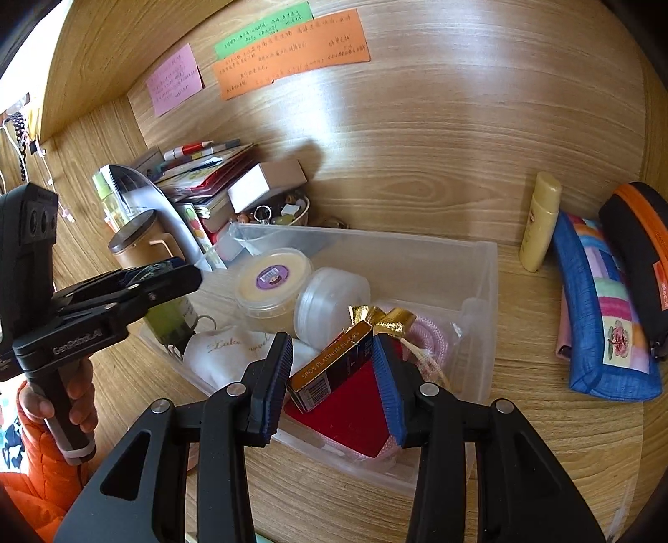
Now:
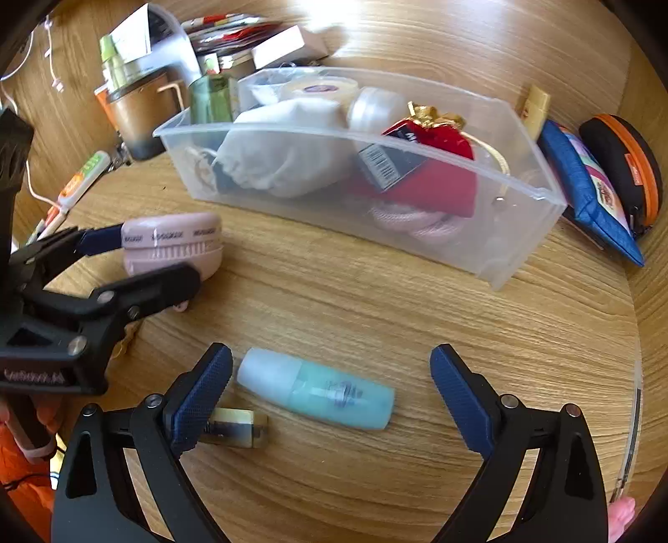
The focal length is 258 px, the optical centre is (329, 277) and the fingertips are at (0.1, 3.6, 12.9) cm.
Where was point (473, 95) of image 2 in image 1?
[446, 243]
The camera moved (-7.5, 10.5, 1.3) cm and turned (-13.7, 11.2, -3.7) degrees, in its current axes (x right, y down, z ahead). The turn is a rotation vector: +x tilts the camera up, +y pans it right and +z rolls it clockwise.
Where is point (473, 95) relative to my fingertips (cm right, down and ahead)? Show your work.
Match in image 1: (446, 243)
Lens distortion: too large to triangulate
Depth ≈ 16.3 cm
Right of the camera ≈ 13.1 cm
Down from the camera ≈ -16.6 cm
From the fingertips = (right, down, depth) − fingertips = (13.1, -16.6, 16.3) − (0.1, 3.6, 12.9) = (13.0, -20.2, 3.4) cm
Is that point where the fingertips would close? no
